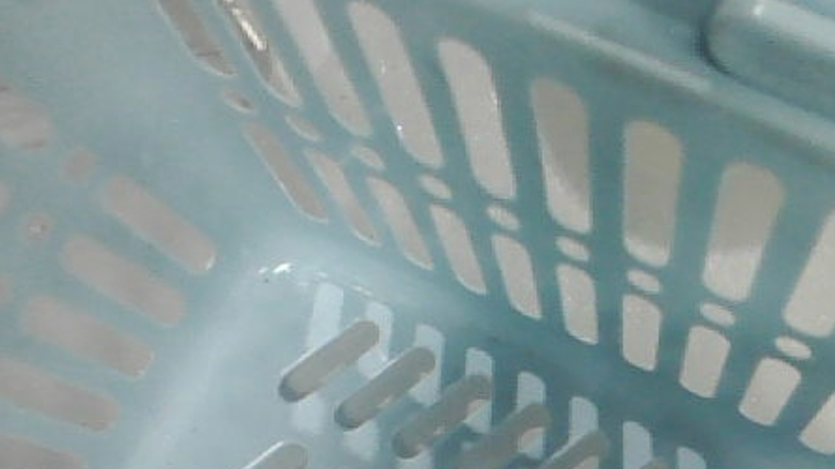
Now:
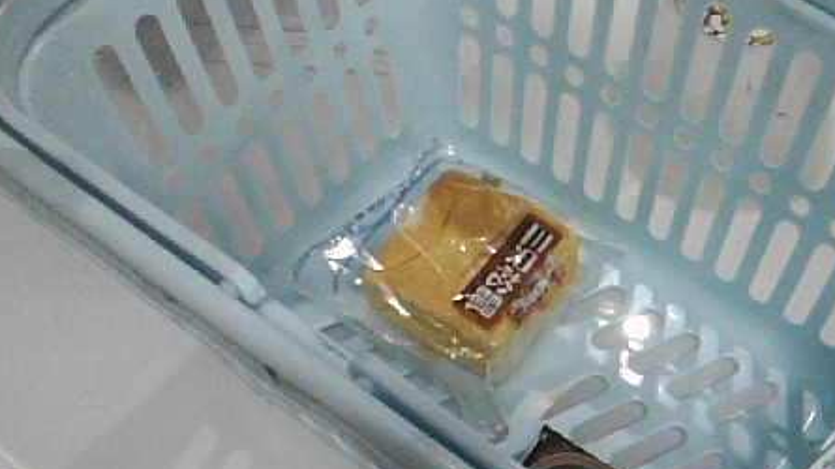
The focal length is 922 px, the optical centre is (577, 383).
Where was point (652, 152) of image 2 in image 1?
[596, 285]
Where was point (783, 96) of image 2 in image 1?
[813, 258]
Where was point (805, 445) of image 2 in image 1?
out of view
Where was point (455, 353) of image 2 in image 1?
out of view
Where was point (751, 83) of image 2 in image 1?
[745, 233]
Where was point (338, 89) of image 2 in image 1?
[65, 275]
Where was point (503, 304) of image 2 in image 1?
out of view
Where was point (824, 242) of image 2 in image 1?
out of view
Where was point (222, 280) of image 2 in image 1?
out of view
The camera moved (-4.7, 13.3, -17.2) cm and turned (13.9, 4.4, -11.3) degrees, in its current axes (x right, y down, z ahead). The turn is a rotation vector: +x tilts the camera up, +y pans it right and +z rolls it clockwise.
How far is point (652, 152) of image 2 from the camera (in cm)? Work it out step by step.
In image 1: (596, 285)
Lens distortion: small
Without the rotation = (596, 285) rotated by (-13.9, -4.4, 11.3) degrees = (522, 507)
Disparity in y = 507 − 152 = 355 px
Pixels from centre = 507 − 383 = 124 px
Depth = (focal length × move down − pixels from centre × move ahead) ÷ disparity = (922 × 13.3 − 124 × (-17.2)) ÷ 355 = (12262.6 − (-2132.8)) ÷ 355 = 14395.4 ÷ 355 = 40.6 cm
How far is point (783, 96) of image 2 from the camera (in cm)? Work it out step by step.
In image 1: (813, 258)
Lens distortion: small
Without the rotation = (813, 258) rotated by (-13.9, -4.4, 11.3) degrees = (737, 523)
Disparity in y = 523 − 96 = 427 px
Pixels from centre = 523 − 383 = 140 px
Depth = (focal length × move down − pixels from centre × move ahead) ÷ disparity = (922 × 13.3 − 140 × (-17.2)) ÷ 427 = (12262.6 − (-2408)) ÷ 427 = 14670.6 ÷ 427 = 34.4 cm
